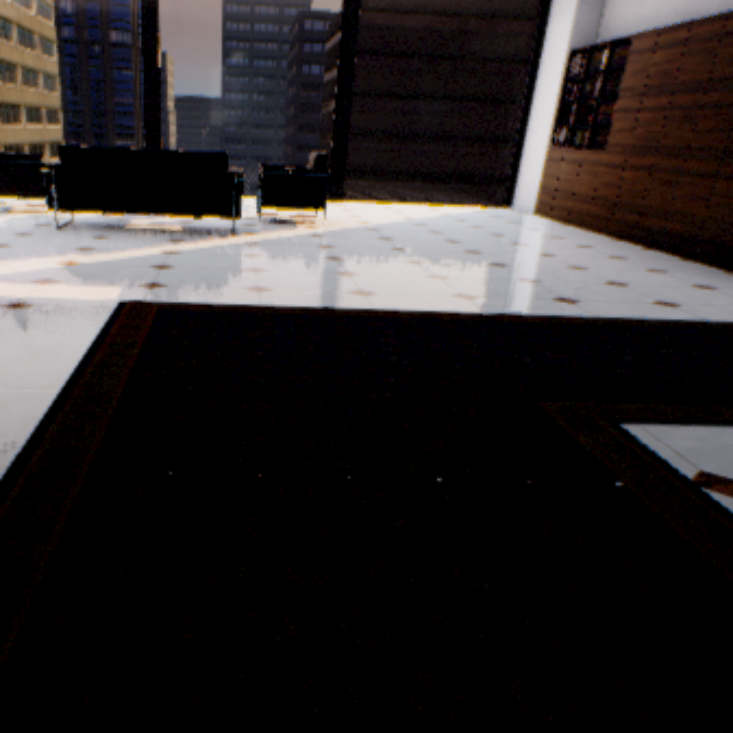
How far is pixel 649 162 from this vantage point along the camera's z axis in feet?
29.6

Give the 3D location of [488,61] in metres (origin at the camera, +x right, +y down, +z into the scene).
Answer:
(9.51, -25.05, 67.25)

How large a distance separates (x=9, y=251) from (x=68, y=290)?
5.59 ft

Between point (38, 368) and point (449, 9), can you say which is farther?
point (449, 9)

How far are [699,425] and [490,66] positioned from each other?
69.5m

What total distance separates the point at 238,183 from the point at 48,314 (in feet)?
12.6

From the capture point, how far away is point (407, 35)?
65418 millimetres

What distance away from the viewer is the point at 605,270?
705cm

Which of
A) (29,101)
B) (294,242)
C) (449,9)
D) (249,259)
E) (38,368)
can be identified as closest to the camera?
(38,368)

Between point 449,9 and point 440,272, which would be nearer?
point 440,272

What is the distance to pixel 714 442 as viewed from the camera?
2.97 metres

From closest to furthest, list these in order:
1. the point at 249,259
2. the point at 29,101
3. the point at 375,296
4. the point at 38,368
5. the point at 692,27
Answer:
the point at 38,368 < the point at 375,296 < the point at 249,259 < the point at 692,27 < the point at 29,101

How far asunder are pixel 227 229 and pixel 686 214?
190 inches

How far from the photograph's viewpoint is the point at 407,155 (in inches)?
2684

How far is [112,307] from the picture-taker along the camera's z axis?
4247 mm

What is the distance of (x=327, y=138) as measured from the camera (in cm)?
8219

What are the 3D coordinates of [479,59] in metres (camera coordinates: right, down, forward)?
(8.76, -25.21, 67.06)

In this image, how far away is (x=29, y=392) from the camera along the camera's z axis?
9.03ft

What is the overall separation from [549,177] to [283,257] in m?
6.34

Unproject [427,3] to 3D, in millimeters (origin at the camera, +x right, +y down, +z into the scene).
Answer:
(4163, -29021, 65031)

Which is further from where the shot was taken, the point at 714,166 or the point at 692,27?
the point at 692,27

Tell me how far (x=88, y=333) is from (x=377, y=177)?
66.6 m

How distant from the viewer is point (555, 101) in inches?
459
